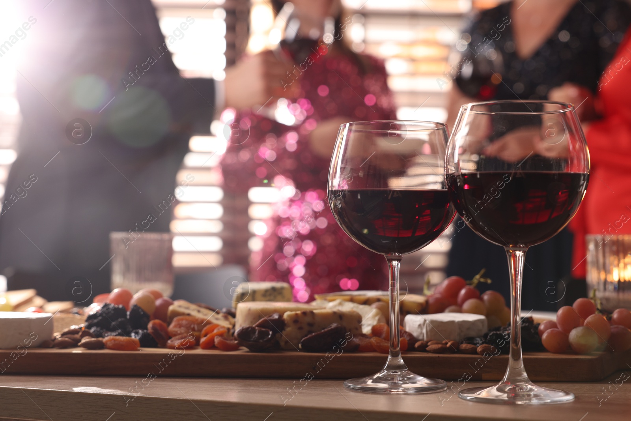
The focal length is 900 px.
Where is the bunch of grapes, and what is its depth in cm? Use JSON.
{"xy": [469, 301], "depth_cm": 81.2}
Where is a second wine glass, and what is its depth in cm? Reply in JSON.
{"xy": [391, 213], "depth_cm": 68.0}
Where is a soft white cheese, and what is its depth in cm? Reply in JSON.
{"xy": [445, 326], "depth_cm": 74.3}
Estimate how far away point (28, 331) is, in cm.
74.3
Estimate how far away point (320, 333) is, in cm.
72.5
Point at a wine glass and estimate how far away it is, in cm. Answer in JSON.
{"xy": [516, 201], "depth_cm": 62.8}
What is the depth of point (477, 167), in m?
0.629
